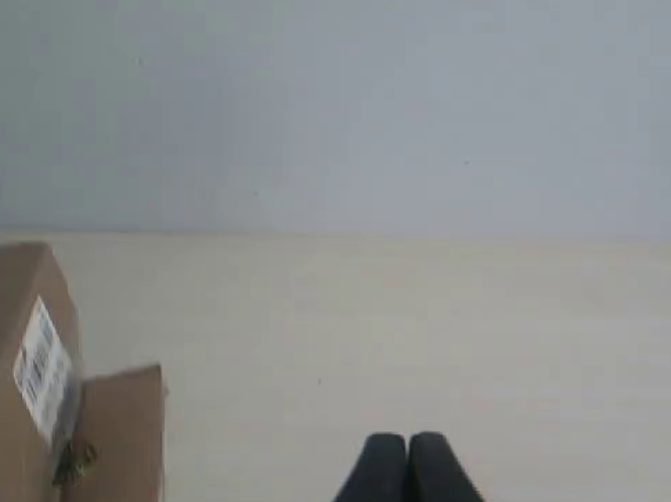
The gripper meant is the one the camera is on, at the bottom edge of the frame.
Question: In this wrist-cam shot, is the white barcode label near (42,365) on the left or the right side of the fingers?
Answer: left

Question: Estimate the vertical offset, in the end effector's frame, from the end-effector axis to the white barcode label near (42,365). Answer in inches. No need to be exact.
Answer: 3 in down

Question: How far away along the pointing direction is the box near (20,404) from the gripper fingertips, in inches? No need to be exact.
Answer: about 7 in

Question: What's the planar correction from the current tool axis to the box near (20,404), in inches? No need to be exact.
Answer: 7 in left, 3 in down

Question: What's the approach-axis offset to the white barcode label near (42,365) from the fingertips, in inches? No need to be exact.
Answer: about 9 in

